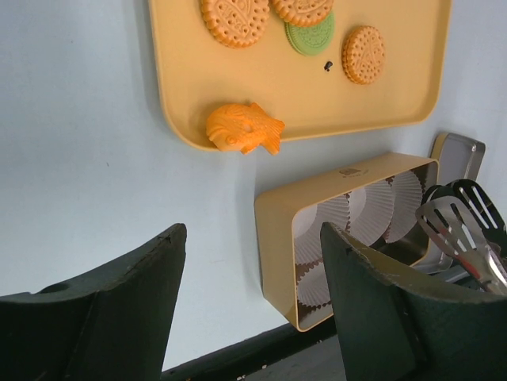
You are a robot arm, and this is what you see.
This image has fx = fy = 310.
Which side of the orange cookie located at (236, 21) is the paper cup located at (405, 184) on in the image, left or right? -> right
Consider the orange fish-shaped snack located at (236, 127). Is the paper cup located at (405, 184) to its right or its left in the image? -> right
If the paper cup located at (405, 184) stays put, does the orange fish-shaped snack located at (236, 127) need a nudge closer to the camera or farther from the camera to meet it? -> farther
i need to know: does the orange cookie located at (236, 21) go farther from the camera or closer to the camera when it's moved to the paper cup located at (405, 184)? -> farther
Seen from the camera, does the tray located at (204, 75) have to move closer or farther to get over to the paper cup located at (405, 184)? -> farther
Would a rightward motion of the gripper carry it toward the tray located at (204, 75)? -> no
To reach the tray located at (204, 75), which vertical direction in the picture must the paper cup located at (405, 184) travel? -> up
